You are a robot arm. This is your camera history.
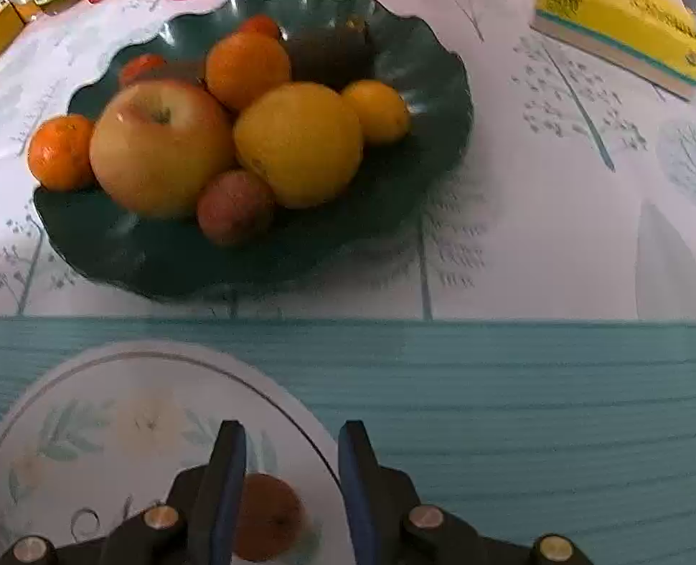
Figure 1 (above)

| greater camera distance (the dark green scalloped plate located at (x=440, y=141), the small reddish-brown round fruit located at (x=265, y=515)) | The dark green scalloped plate. |
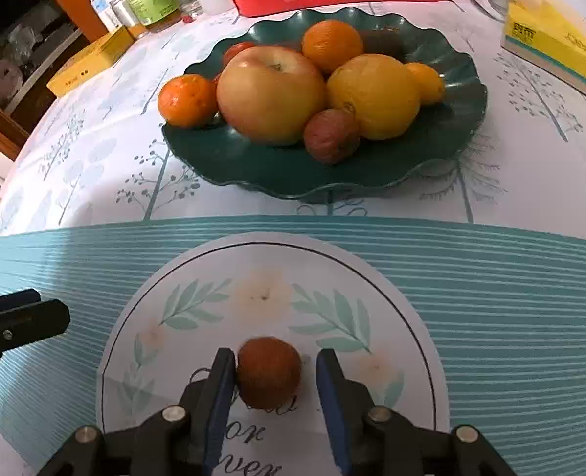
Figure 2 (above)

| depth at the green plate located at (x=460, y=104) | 163mm. |
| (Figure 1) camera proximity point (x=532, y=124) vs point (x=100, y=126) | Point (x=100, y=126). |
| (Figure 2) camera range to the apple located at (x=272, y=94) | 144mm. |
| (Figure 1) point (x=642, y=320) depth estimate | 166mm. |
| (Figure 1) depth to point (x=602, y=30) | 234mm. |
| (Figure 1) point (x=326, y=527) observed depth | 138mm. |
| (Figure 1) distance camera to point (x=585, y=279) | 177mm. |
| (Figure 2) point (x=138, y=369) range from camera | 146mm. |
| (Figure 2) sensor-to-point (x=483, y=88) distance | 154mm. |
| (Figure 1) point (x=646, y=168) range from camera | 205mm. |
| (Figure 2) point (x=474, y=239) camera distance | 140mm. |
